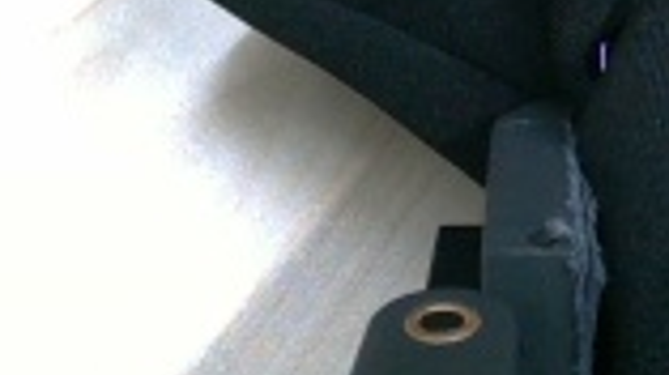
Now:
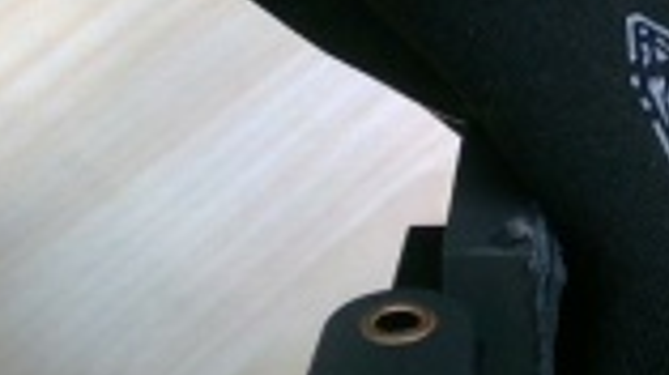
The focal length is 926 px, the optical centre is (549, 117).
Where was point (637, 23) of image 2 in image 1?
moved
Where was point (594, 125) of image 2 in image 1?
moved
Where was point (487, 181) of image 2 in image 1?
on the gripper
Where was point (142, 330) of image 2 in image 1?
out of view
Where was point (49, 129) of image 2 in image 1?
out of view
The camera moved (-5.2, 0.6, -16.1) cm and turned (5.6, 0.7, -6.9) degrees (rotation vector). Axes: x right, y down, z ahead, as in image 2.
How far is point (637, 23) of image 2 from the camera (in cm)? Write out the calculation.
In image 1: it moved, so can't triangulate
Estimated depth ≈ 8.9 cm
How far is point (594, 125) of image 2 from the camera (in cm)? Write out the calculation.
In image 1: it moved, so can't triangulate
Estimated depth ≈ 8.6 cm
